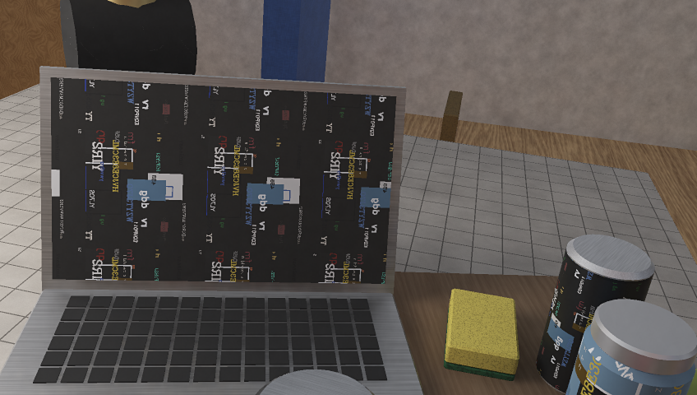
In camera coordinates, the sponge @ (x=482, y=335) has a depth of 22 in.
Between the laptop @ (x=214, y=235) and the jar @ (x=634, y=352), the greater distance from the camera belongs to the laptop.
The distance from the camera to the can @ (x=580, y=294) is 20 in.
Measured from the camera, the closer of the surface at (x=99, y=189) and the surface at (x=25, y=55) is the surface at (x=99, y=189).
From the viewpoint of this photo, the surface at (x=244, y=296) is 24 in away.
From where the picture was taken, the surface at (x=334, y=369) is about 21 in away.
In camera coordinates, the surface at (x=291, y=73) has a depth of 91 in.
